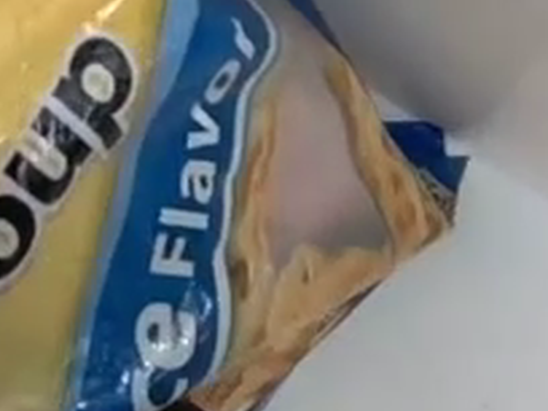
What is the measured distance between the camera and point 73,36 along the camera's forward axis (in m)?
0.07

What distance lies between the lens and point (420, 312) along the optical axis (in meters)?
0.16

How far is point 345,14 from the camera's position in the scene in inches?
6.62

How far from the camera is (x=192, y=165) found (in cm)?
8.4

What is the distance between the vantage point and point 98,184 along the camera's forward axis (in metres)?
0.08

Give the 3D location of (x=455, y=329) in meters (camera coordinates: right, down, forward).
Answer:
(0.029, 0.021, 0.157)

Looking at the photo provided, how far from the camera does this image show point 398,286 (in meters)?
0.16

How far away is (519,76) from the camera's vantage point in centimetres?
16.5

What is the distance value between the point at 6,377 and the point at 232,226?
1.07 inches

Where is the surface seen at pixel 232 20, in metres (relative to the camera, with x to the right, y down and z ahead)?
(-0.005, -0.018, 0.088)

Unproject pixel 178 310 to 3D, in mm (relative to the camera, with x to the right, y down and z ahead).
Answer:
(-9, 10, 82)

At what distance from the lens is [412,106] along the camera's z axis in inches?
6.95

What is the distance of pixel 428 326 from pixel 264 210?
71mm

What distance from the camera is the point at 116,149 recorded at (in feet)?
0.26
